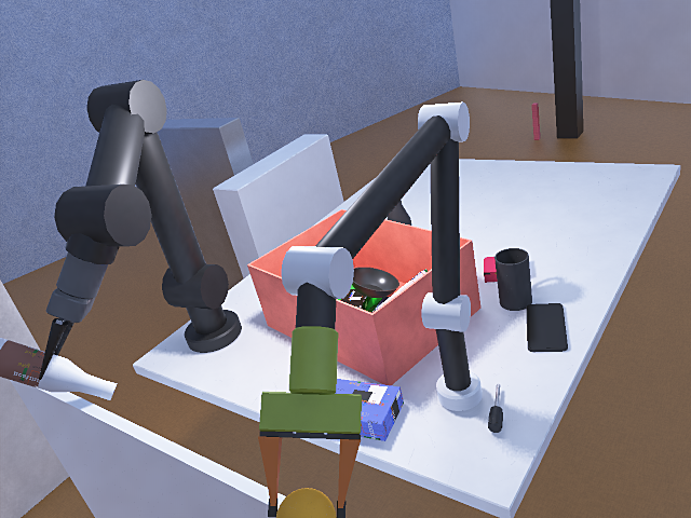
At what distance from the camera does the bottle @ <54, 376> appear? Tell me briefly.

It's roughly 3.3 feet from the lens.

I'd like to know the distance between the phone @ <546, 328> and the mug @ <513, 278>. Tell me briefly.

My estimate is 0.4 feet.

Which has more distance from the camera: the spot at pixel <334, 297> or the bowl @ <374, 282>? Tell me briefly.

the bowl @ <374, 282>

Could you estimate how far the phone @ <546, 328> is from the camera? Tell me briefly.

3.9 feet or so.

